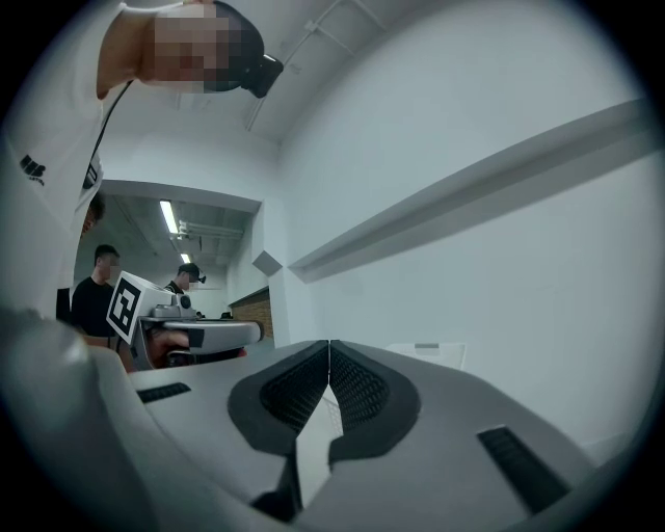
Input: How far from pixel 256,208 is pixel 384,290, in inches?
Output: 58.4 inches.
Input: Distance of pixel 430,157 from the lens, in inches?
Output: 18.1 inches.
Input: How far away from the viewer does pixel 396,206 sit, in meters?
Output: 0.588 meters.
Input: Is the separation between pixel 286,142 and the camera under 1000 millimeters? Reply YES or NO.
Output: NO.
